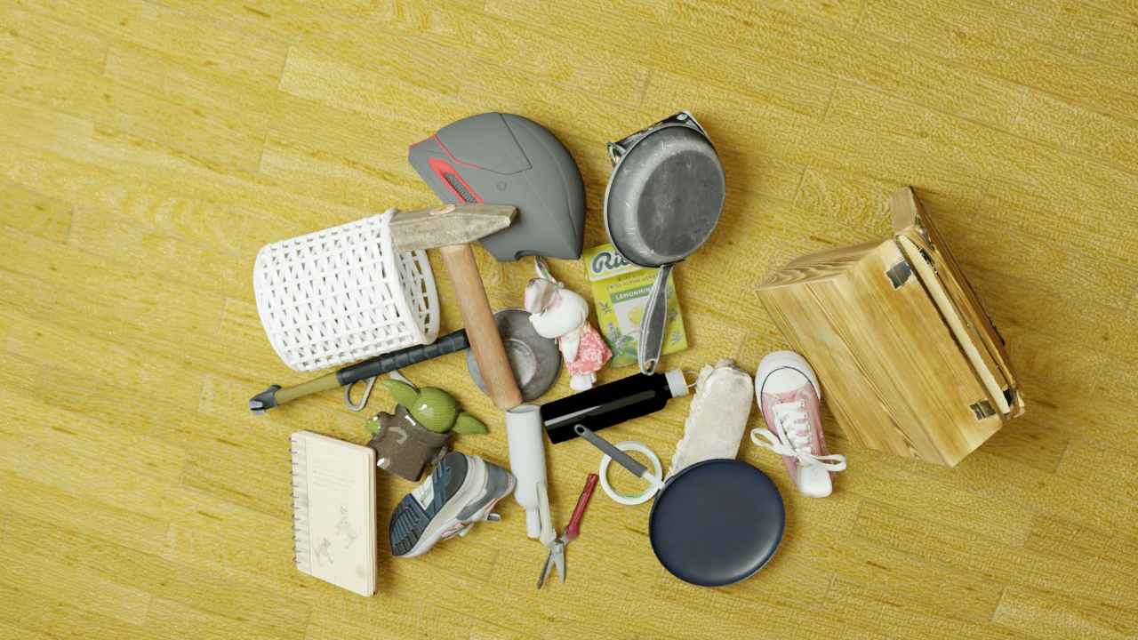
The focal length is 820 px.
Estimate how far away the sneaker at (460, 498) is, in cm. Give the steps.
Edges: (389, 537), (515, 479)
Physical size across the view ≈ 20.4 cm
Apparent size = √((515 - 389)² + (537 - 479)²) = 139 px
Distance = focal length · physical size / apparent size = 820 · 20.4 / 139 = 120.3 cm
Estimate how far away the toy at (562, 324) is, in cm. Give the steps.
Edges: (534, 260), (601, 368)
Physical size across the view ≈ 17.8 cm
Apparent size = √((601 - 534)² + (368 - 260)²) = 127 px
Distance = focal length · physical size / apparent size = 820 · 17.8 / 127 = 114.9 cm
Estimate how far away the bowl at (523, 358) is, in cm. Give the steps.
Edges: (466, 355), (561, 355)
Physical size across the view ≈ 13.8 cm
Apparent size = 561 - 466 = 95 px
Distance = focal length · physical size / apparent size = 820 · 13.8 / 95 = 119.1 cm
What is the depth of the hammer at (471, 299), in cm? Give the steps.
Edges: (494, 204), (501, 409)
Physical size across the view ≈ 27.0 cm
Apparent size = √((501 - 494)² + (409 - 204)²) = 205 px
Distance = focal length · physical size / apparent size = 820 · 27.0 / 205 = 108.0 cm
